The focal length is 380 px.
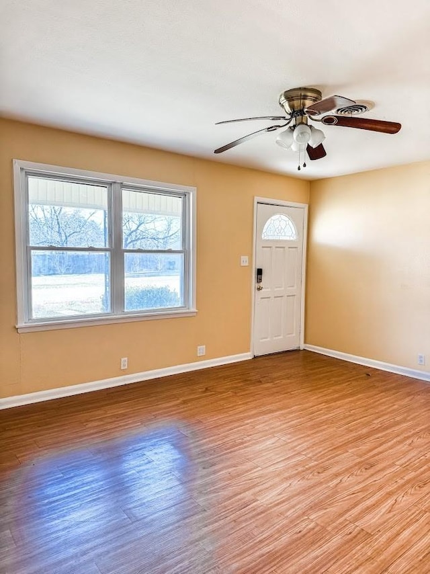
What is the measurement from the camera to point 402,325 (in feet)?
14.6

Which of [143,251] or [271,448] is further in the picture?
[143,251]

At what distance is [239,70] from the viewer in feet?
7.44

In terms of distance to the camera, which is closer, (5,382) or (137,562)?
(137,562)

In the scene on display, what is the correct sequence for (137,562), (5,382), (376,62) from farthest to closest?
1. (5,382)
2. (376,62)
3. (137,562)

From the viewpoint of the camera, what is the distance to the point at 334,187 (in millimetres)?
5152

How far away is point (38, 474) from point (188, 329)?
2.32m

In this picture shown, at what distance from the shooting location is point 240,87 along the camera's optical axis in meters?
2.49

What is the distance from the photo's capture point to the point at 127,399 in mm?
3566

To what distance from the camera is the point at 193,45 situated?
202 cm

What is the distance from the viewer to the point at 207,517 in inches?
77.8

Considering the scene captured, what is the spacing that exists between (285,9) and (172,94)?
1098 mm

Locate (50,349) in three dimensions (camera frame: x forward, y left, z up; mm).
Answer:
(3508, 1541, -581)

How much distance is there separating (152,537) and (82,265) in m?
2.56

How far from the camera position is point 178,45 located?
202 centimetres

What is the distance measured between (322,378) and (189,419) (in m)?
1.84

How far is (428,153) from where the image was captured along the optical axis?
391cm

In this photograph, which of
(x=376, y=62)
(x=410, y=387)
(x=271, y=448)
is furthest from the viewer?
(x=410, y=387)

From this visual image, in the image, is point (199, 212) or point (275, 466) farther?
point (199, 212)

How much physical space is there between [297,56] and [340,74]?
14.1 inches

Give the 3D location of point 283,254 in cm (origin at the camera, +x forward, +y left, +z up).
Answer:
(530, -96, 46)

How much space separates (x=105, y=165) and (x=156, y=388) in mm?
2306

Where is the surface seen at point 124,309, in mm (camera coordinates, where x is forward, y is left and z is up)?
(3977, 957, -238)
